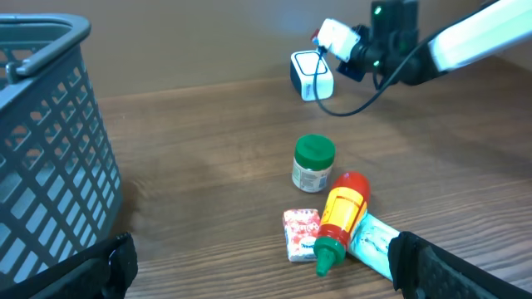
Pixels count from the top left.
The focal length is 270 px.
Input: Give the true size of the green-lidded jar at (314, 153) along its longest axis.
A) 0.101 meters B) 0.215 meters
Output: A
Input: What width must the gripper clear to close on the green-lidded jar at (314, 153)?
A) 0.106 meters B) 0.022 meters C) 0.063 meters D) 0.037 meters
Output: C
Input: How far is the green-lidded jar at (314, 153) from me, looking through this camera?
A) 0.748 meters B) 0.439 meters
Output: B
